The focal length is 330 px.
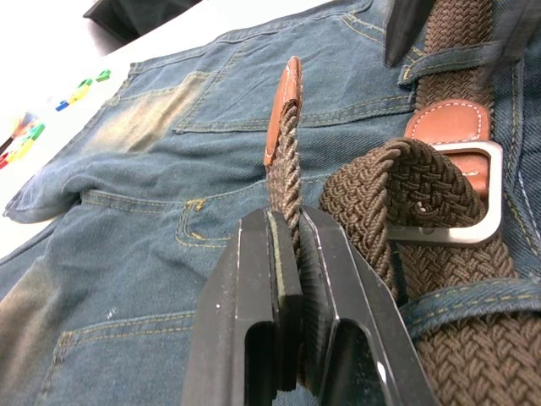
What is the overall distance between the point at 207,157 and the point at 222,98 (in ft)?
0.304

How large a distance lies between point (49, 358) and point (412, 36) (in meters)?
0.261

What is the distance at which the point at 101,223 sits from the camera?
0.247m

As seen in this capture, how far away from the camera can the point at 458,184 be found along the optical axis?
3.98 inches

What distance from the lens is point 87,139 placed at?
1.406 feet

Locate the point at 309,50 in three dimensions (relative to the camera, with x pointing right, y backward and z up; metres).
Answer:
(0.037, -0.294, 0.134)

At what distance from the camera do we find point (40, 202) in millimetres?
334

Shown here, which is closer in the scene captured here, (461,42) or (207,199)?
(461,42)

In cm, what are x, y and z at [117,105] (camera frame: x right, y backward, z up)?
(-20.8, -45.7, 13.3)

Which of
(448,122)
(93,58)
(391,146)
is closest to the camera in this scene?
(391,146)

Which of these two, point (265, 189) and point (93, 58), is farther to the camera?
point (93, 58)

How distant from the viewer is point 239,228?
0.075 meters

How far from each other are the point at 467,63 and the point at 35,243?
1.164ft

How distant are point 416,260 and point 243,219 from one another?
2.42 inches

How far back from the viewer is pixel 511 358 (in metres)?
0.072

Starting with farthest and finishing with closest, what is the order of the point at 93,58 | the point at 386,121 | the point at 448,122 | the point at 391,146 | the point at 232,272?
the point at 93,58 > the point at 386,121 > the point at 448,122 > the point at 391,146 > the point at 232,272

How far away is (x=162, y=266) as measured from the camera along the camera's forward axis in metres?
0.204

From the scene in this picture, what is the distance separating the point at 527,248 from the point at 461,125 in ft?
0.183

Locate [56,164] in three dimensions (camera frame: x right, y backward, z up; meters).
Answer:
(-0.254, -0.394, 0.044)

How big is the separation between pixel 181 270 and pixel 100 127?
1.067ft

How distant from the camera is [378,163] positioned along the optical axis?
9.6 cm

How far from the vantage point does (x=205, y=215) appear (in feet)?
0.691
